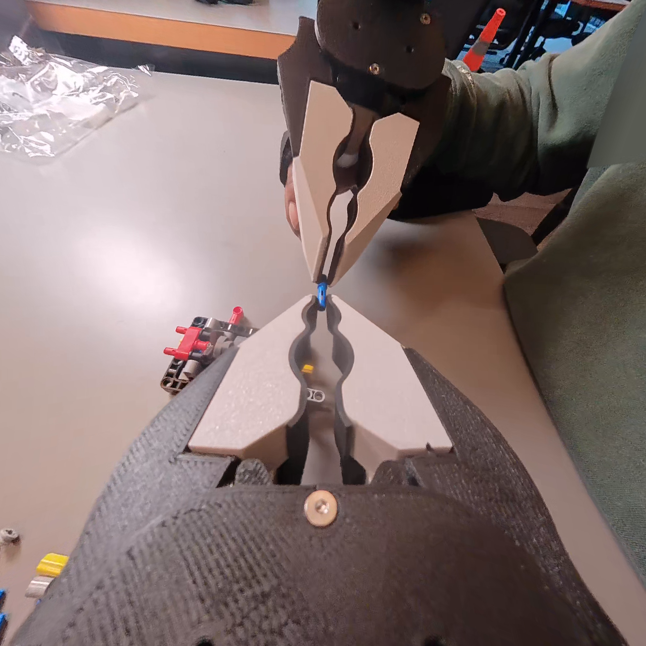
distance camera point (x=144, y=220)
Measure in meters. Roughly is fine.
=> About 0.27 meters.
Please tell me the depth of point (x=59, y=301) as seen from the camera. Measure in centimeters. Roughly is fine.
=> About 21 centimeters.
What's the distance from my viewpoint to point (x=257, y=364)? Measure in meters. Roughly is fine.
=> About 0.09 meters.
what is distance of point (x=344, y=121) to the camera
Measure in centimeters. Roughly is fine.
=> About 14 centimeters.
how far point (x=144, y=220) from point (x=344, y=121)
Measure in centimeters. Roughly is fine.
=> About 23 centimeters.
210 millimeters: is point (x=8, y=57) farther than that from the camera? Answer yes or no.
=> Yes.
